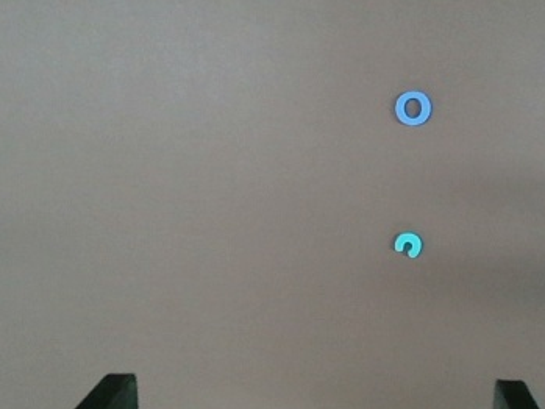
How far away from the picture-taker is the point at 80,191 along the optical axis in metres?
0.611

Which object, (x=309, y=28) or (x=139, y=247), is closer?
(x=309, y=28)

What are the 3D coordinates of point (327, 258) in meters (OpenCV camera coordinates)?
(0.055, 0.053, 0.595)

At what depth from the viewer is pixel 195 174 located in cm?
59.6

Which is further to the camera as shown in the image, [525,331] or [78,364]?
[78,364]

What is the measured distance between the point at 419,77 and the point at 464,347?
27.3 centimetres

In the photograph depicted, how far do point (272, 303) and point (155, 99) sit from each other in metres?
0.228

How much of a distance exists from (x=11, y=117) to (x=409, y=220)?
393 millimetres

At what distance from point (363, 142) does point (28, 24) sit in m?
0.332

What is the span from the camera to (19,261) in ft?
2.067

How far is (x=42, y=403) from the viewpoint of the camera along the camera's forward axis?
652 mm

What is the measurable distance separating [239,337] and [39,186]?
9.56 inches

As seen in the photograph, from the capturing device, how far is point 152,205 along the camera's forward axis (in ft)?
1.987

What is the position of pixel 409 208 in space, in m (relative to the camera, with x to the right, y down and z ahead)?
(0.134, 0.004, 0.578)

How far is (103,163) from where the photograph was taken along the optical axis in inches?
23.79

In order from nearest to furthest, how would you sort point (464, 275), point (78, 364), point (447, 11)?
point (447, 11)
point (464, 275)
point (78, 364)

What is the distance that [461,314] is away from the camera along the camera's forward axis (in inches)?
23.20

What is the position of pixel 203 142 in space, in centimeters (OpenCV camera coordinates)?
(-6.4, -5.9, 59.0)

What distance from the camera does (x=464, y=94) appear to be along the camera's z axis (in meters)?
0.554

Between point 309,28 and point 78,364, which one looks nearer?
point 309,28

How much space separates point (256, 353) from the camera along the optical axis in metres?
0.619

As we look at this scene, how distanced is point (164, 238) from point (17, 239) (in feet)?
0.469

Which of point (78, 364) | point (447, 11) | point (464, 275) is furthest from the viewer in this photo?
point (78, 364)
